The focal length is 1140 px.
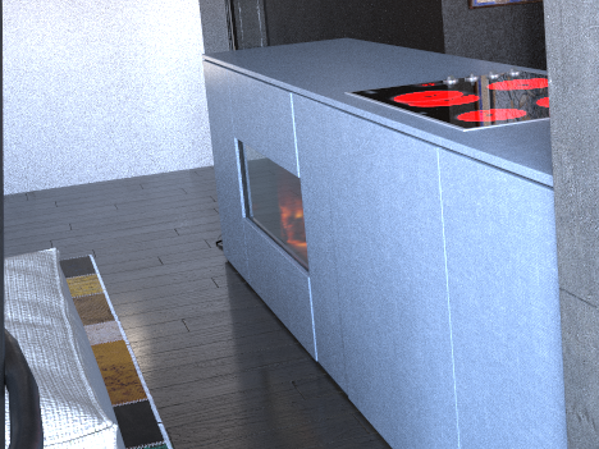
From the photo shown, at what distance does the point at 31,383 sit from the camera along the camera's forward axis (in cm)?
36

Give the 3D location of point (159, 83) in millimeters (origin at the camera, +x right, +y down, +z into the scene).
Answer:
(-808, -815, 6581)

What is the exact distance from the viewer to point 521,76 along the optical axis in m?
2.88

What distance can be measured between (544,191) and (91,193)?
479 cm

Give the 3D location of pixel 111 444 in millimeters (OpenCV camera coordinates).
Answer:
(-234, 275, 1462)

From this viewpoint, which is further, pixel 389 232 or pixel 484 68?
pixel 484 68

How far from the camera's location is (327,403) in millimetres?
3112

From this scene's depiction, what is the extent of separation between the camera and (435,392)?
239cm

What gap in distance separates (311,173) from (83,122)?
3.65 meters

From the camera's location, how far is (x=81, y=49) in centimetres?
643

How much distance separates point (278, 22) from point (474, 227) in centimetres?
918

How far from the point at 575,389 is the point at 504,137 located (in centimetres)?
54

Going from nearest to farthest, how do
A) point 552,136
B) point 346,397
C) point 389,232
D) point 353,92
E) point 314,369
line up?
point 552,136 < point 389,232 < point 353,92 < point 346,397 < point 314,369

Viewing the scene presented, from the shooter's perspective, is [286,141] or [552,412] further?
[286,141]

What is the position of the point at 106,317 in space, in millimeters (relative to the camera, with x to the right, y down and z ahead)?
(-669, 323, 4030)

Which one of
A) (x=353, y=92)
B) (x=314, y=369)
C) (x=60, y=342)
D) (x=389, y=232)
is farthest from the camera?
(x=314, y=369)

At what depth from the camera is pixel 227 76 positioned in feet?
13.3

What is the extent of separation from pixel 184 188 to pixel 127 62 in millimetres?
888

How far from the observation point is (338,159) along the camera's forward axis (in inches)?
111

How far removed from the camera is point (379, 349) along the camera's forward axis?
8.99 feet

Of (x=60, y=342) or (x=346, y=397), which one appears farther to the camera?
(x=346, y=397)

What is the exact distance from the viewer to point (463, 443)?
2.27 m

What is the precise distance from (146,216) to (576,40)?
4.20 meters
